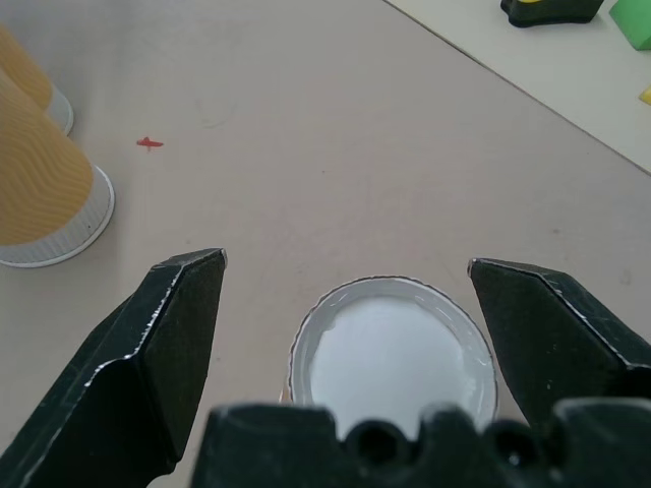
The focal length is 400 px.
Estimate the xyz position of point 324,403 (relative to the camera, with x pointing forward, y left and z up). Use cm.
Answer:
(10.5, 0.0, -4.2)

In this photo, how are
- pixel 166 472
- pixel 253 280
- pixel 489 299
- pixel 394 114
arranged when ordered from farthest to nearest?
pixel 394 114 → pixel 253 280 → pixel 489 299 → pixel 166 472

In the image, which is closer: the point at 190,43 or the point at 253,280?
the point at 253,280

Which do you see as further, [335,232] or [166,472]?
[335,232]

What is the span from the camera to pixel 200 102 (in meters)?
0.27

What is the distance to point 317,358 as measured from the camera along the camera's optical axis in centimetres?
11.2

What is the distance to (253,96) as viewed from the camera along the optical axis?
273 millimetres

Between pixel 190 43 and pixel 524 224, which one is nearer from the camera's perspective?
pixel 524 224

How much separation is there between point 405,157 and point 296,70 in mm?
106

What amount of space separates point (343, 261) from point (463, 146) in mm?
112

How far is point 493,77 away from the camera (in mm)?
287

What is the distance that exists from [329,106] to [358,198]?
0.08m

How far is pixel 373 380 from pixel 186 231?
147 millimetres

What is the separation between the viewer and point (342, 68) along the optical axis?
290 mm

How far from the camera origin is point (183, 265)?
0.08 meters

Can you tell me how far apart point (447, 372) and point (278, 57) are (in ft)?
0.86

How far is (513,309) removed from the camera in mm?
86

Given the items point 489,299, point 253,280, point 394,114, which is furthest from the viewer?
point 394,114

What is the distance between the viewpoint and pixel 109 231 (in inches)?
8.56

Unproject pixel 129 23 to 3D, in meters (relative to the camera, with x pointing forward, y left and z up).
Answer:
(0.312, 0.151, 0.170)

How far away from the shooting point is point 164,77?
0.28 metres

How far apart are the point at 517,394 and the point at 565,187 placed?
0.19 m

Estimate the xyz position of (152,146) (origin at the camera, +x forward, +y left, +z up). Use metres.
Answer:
(0.248, 0.106, 0.059)
